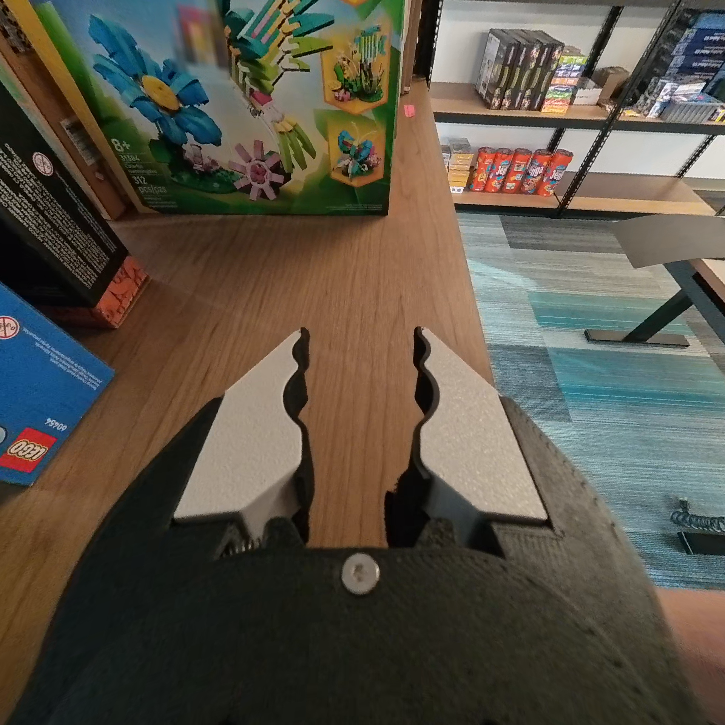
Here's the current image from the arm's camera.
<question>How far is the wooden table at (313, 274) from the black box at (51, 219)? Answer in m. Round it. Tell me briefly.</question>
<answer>Somewhere around 0.17 m.</answer>
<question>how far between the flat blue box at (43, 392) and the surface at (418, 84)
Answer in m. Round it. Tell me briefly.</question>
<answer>Approximately 0.71 m.</answer>
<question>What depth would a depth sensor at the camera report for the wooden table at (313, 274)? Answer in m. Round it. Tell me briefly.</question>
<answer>Approximately 0.27 m.</answer>
